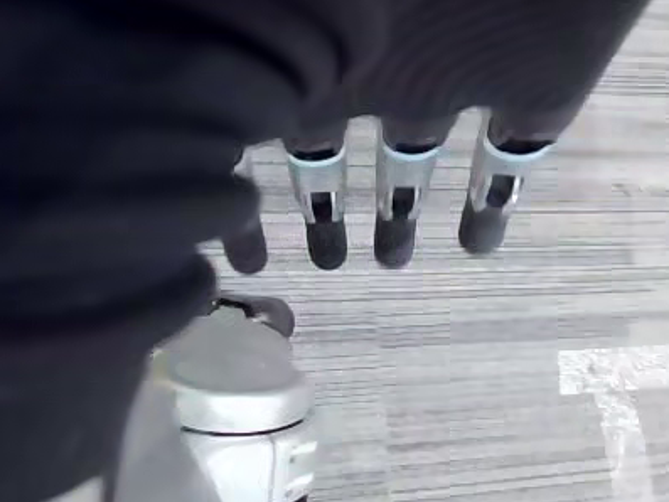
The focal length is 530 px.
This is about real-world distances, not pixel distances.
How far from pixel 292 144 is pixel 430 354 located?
54.6 centimetres

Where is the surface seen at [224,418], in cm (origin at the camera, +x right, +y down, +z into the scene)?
(-5.6, 8.5, 26.2)

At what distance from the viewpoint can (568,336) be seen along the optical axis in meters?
0.74

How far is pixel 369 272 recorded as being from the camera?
701mm

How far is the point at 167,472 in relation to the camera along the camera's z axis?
8.28 inches

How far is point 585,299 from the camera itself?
2.482 ft

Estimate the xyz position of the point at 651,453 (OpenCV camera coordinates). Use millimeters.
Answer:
(427, 275, 714)

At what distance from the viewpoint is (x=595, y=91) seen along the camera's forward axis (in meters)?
0.85

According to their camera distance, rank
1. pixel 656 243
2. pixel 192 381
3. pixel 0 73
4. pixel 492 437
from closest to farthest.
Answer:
pixel 0 73 < pixel 192 381 < pixel 492 437 < pixel 656 243

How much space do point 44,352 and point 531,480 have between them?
73.5cm

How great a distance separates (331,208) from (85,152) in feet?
0.60

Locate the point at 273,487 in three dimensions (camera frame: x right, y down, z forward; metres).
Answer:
(-0.033, 0.128, 0.276)

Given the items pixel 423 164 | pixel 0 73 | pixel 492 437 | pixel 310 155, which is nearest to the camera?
pixel 0 73

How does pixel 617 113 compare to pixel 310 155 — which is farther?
pixel 617 113

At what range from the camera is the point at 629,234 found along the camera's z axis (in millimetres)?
799

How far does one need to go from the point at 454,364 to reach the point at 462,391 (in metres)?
0.04

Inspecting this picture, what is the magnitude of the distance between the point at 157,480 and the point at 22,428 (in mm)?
164

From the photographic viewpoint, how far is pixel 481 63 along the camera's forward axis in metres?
0.09

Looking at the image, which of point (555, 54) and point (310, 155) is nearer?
point (555, 54)

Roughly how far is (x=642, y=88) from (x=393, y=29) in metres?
0.95

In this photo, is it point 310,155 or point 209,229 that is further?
point 310,155

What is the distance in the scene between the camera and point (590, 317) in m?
0.75

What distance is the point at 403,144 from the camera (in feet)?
0.49
